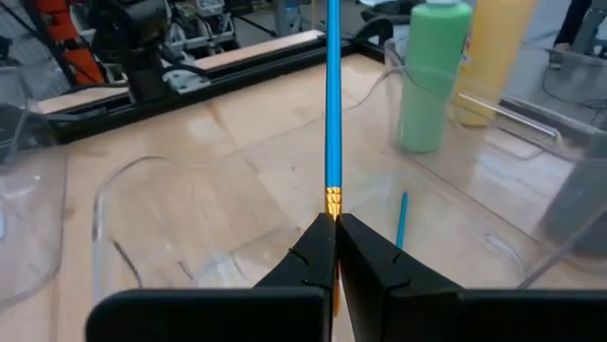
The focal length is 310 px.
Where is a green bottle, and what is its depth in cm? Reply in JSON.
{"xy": [441, 17], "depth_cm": 24.7}
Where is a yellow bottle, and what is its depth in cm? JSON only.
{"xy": [503, 15], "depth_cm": 28.6}
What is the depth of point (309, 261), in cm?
6.9
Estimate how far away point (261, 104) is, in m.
0.451
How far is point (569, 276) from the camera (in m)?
0.218
